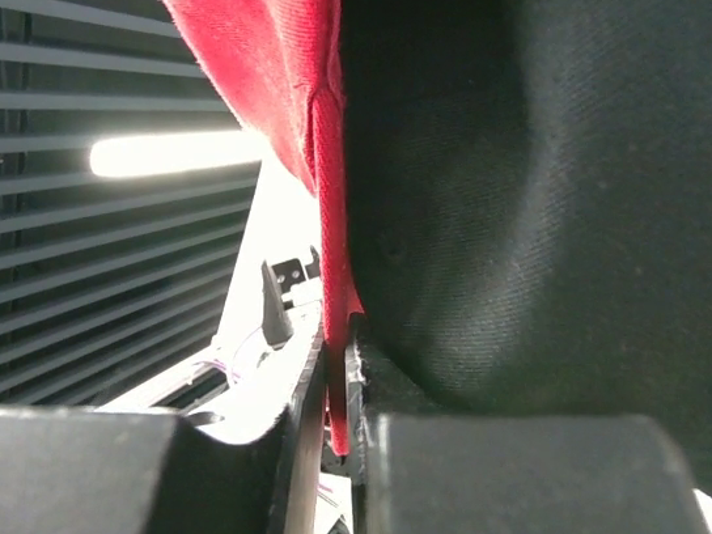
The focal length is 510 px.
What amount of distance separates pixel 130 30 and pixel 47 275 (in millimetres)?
1069

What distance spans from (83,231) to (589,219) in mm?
2542

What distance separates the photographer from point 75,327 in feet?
7.871

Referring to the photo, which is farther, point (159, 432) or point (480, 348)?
point (480, 348)

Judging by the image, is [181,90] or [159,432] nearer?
[159,432]

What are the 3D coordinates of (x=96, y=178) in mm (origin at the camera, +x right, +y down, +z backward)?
(-1107, -377, -2181)

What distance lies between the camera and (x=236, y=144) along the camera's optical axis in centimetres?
285.7

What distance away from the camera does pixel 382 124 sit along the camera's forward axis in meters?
0.102

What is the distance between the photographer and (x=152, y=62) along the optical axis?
2113 millimetres

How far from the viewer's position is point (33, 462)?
0.032 meters

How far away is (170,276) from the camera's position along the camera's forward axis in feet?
9.562

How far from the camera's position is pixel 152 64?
6.931 feet

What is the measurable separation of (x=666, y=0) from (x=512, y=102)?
1.01 inches

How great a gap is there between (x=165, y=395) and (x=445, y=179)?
100.2 centimetres

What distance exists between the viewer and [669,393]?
9.5cm

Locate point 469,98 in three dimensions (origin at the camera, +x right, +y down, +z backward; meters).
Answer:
(0.020, -0.030, -0.092)

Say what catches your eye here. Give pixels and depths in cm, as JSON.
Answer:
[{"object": "black cap", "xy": [559, 181], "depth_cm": 8.2}]

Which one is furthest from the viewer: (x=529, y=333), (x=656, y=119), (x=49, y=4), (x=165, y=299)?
(x=165, y=299)
